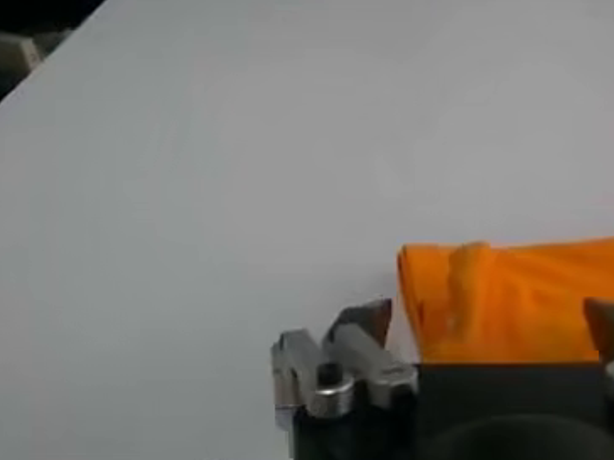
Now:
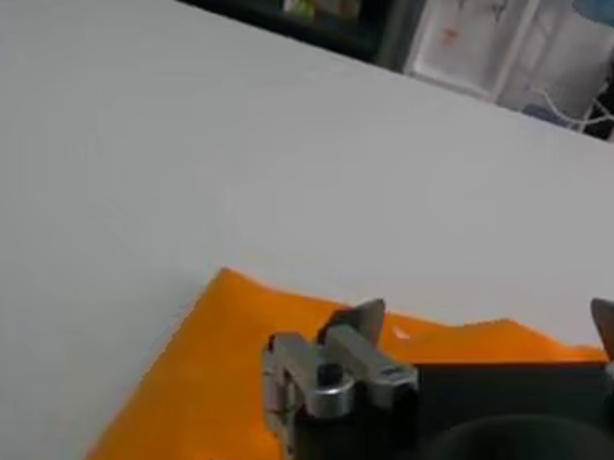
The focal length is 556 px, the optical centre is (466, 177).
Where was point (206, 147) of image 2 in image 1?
[433, 88]
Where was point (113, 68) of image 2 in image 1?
[323, 46]
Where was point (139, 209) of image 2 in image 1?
[423, 144]
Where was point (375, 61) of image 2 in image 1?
hidden
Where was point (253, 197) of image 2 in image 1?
[494, 116]
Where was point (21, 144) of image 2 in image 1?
[310, 118]
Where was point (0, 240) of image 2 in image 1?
[352, 186]
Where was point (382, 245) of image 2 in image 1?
[612, 129]
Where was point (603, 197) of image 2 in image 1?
out of view
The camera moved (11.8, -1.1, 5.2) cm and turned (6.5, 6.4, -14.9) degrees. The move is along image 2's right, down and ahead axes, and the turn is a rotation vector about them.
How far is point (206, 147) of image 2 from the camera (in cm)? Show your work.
Same point in image 1: (433, 88)
Lens distortion: small
Corrected for the turn = (433, 88) rotated by (-6.5, -6.4, 14.9) degrees = (387, 137)
Parallax in x = 387 - 206 = 181 px
Pixels from centre = 387 - 466 = -79 px
Depth = (focal length * move right - pixels from centre * move ahead) / parallax = (556 * 11.8 - (-79) * 5.2) / 181 = (6560.8 - (-410.8)) / 181 = 6971.6 / 181 = 38.5 cm
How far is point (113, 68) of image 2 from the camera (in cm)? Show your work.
Same point in image 1: (323, 46)
Lens distortion: small
Corrected for the turn = (323, 46) rotated by (-6.5, -6.4, 14.9) degrees = (291, 67)
Parallax in x = 291 - 113 = 178 px
Pixels from centre = 291 - 466 = -175 px
Depth = (focal length * move right - pixels from centre * move ahead) / parallax = (556 * 11.8 - (-175) * 5.2) / 178 = (6560.8 - (-910)) / 178 = 7470.8 / 178 = 42.0 cm
